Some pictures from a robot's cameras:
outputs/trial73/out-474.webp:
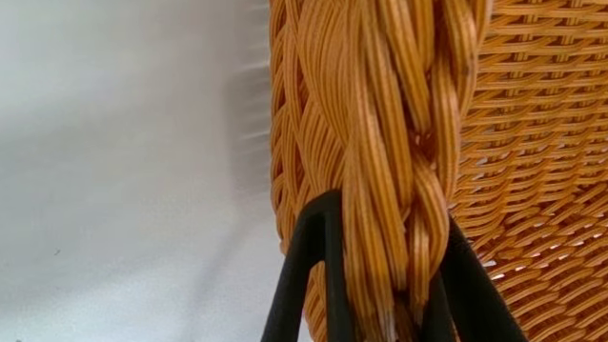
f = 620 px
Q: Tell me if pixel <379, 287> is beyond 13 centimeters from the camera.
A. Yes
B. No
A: B. No
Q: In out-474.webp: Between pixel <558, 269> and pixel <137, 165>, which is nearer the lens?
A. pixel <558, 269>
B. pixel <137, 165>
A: B. pixel <137, 165>
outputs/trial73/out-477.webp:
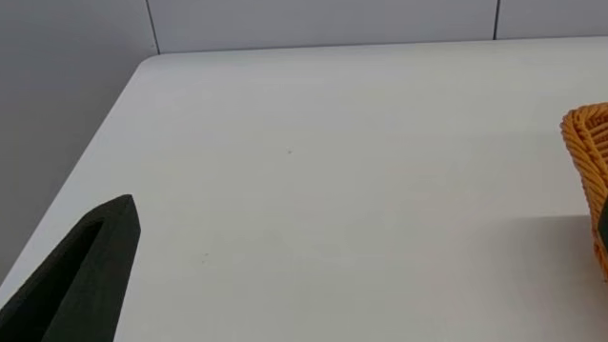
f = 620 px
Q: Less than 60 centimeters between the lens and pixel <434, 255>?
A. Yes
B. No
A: A. Yes
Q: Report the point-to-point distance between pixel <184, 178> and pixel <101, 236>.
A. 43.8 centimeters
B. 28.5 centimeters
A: A. 43.8 centimeters
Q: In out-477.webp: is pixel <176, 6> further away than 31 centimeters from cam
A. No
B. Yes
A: B. Yes
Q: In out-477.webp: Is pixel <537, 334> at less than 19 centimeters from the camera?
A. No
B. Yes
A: A. No
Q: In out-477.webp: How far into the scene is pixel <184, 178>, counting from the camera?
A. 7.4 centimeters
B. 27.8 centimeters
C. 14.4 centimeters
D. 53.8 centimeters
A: D. 53.8 centimeters
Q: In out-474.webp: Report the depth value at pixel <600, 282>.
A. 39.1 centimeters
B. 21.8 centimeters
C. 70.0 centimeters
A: B. 21.8 centimeters
